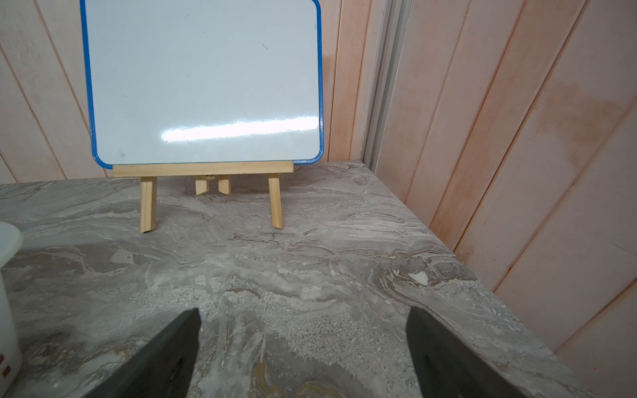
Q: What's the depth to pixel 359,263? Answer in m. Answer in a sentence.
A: From the viewpoint of this photo, pixel 359,263 is 0.280 m away.
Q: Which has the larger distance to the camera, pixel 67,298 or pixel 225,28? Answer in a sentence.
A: Out of pixel 67,298 and pixel 225,28, the one further from the camera is pixel 225,28.
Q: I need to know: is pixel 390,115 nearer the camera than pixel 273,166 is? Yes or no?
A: No
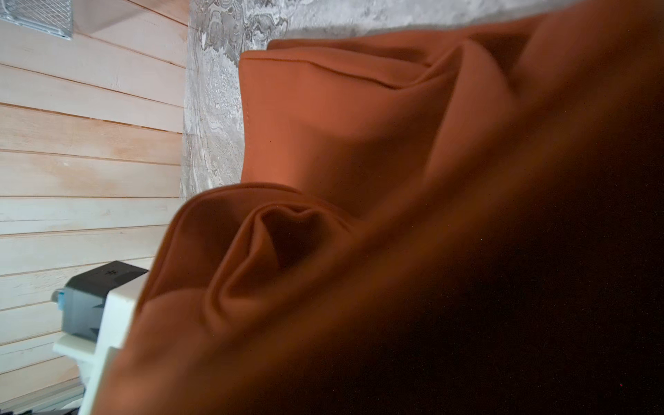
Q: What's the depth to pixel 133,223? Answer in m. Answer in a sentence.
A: From the viewpoint of this photo, pixel 133,223 is 0.464 m away.
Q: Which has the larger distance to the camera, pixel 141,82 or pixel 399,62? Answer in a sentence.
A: Out of pixel 141,82 and pixel 399,62, the one further from the camera is pixel 141,82.
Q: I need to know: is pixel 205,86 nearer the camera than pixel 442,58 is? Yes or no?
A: No
